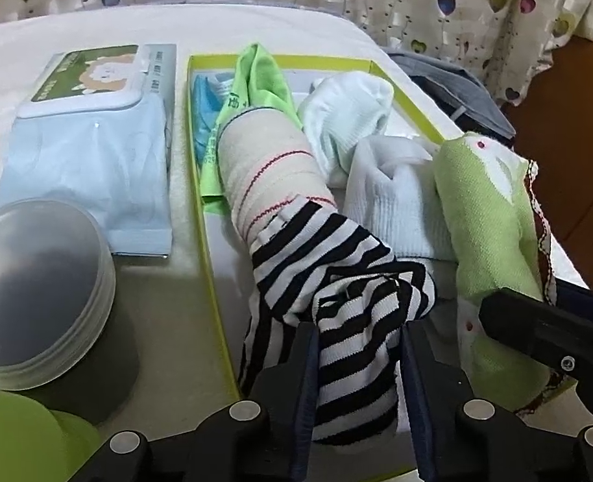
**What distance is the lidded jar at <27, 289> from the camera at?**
That's 4.2 inches.

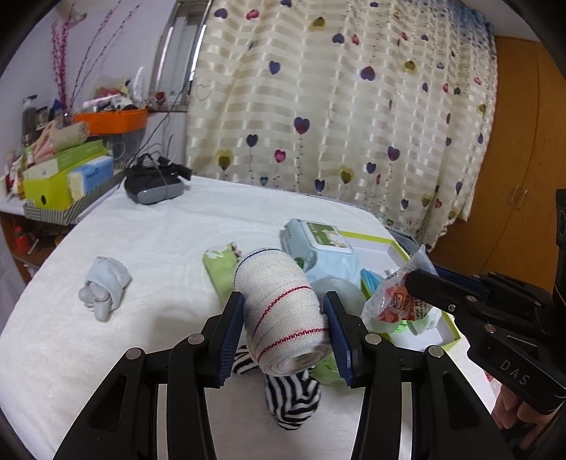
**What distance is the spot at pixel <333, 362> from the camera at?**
That's 6.8 inches.

